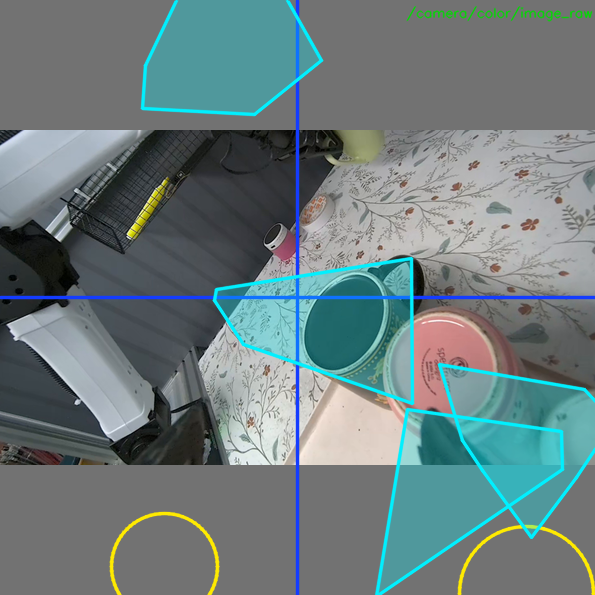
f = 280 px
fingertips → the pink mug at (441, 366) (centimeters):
12.6
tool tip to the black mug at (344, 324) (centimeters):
17.1
